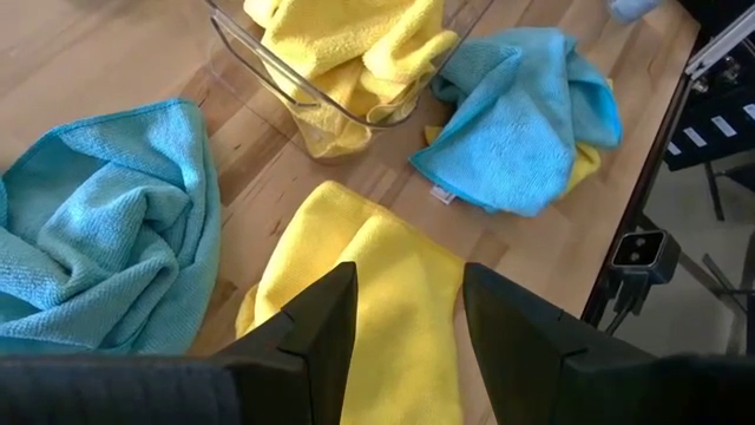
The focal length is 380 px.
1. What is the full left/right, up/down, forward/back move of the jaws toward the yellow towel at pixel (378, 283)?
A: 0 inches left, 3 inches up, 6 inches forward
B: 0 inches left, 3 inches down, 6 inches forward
B
